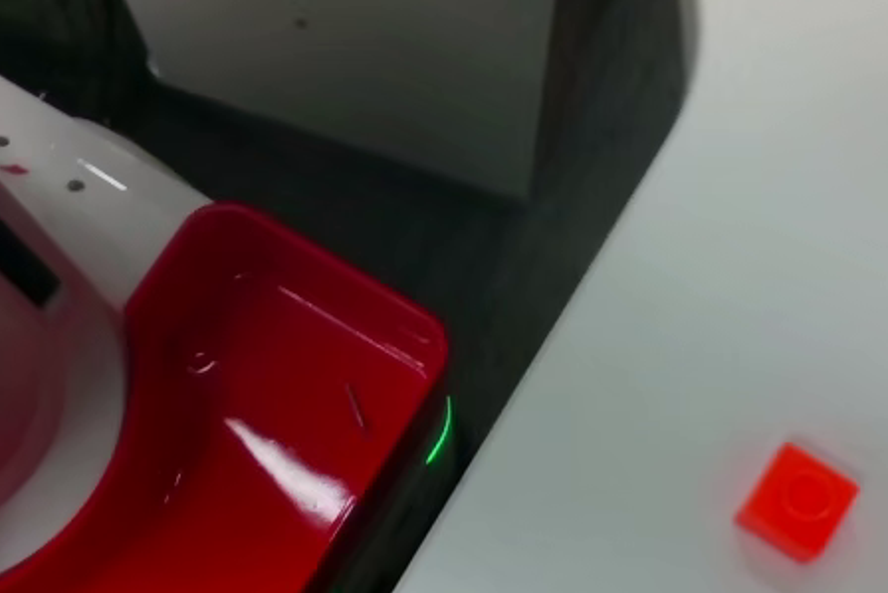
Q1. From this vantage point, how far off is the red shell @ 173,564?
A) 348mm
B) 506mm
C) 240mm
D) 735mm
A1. D)

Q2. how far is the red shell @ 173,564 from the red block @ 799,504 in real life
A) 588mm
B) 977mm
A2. A)

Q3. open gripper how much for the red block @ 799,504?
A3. 16mm

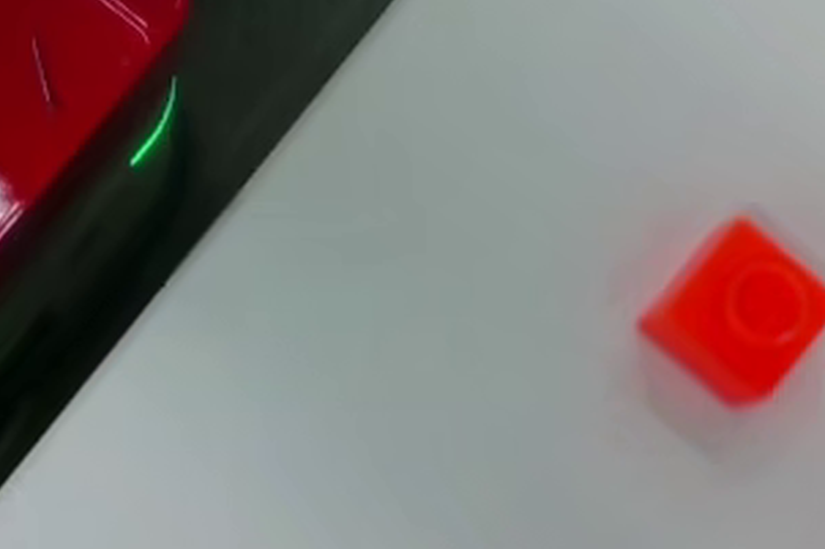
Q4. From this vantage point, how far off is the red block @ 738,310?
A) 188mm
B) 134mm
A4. A)

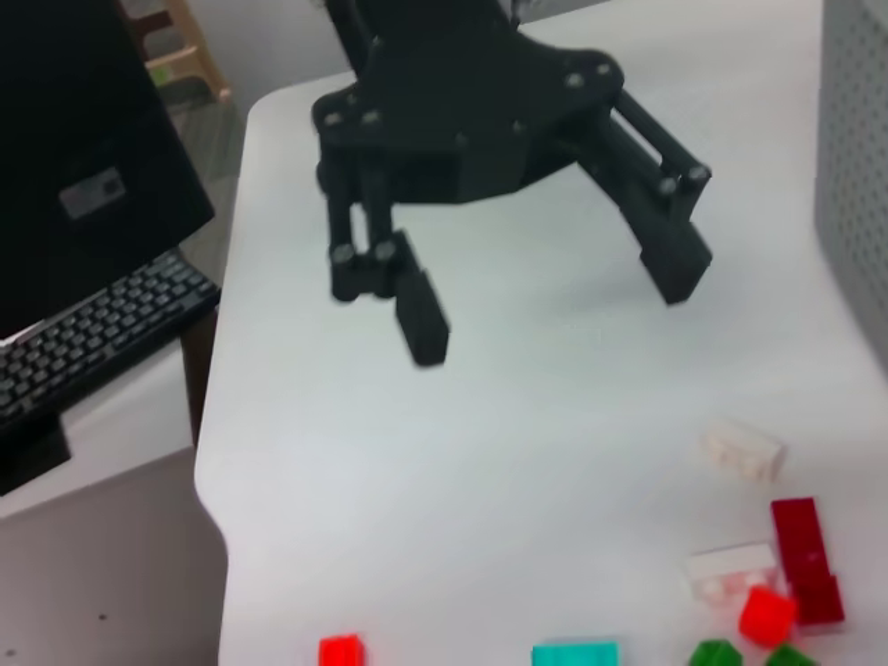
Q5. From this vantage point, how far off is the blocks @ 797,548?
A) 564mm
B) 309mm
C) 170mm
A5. B)

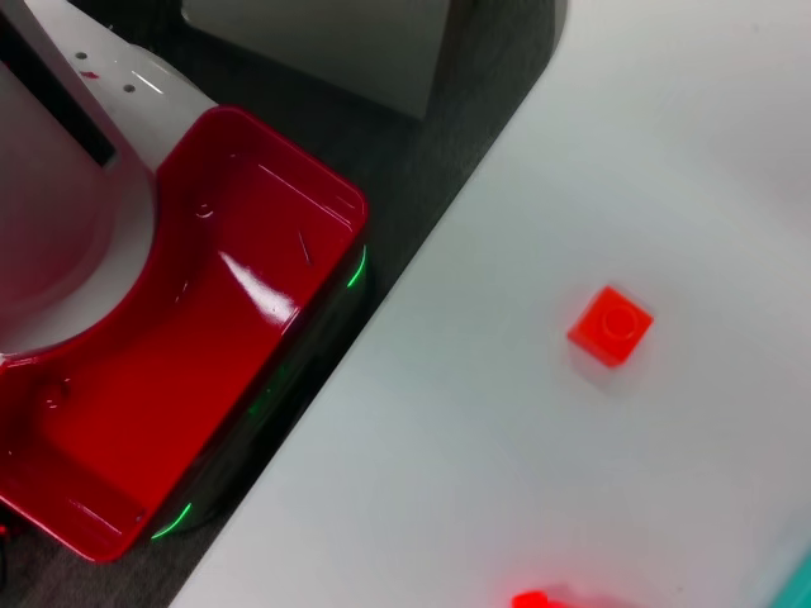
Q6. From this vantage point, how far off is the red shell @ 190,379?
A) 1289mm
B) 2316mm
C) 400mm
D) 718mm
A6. D)

